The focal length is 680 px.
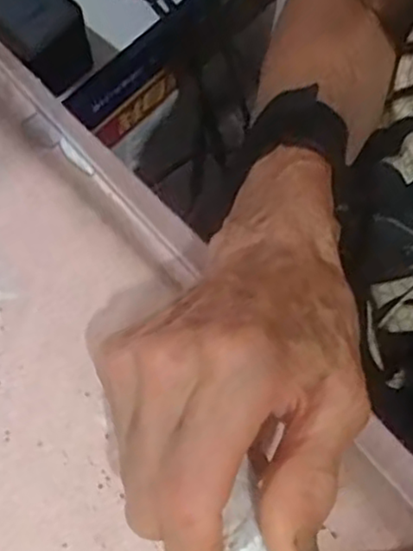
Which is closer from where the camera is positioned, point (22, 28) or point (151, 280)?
point (151, 280)

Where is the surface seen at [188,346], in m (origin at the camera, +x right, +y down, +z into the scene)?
(-0.005, 0.021, 0.197)

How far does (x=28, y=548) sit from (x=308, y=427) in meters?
0.12

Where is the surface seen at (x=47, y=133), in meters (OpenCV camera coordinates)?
(-0.070, -0.061, 0.314)

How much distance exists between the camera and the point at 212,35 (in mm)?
560

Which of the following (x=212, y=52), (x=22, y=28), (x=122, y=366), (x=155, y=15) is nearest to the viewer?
(x=122, y=366)

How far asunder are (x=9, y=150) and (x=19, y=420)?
0.11 meters

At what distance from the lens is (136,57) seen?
1.668 ft

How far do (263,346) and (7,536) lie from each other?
127mm

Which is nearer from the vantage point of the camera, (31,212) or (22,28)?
(31,212)

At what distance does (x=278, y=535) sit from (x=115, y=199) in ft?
0.57

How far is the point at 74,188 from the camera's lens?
0.29 meters

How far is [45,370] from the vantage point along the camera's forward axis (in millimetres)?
261

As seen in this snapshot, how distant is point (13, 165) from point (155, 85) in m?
0.27

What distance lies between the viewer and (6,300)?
270 mm

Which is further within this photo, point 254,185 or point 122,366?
point 254,185

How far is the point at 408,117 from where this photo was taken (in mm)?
382

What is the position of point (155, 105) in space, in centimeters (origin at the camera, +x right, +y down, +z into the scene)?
(-4.1, -13.0, 56.5)

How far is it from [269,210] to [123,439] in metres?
0.11

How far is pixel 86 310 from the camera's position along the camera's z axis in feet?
0.89

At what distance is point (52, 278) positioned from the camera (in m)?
0.27

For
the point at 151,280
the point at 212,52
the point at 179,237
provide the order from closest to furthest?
the point at 151,280 → the point at 179,237 → the point at 212,52

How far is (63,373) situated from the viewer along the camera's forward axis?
0.26m
